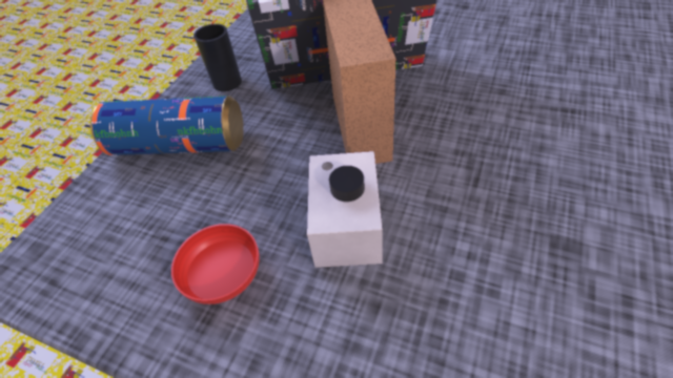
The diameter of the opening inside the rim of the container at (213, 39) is 3.1cm.
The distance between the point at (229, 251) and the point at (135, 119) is 15.9cm.
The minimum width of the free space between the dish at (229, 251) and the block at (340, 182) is 4.2cm.
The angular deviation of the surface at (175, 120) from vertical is 53 deg.
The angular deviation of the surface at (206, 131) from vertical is 27 deg.
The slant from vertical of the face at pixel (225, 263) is 90 deg.
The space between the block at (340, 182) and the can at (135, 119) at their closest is 9.1cm.
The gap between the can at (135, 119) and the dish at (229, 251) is 8.6cm.
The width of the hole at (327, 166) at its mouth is 0.9cm.
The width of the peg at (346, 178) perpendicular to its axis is 2.6cm.
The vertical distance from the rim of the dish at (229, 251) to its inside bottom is 1.5cm.
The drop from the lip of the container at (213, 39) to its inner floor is 6.0cm.
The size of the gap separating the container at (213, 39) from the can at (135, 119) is 6.0cm.
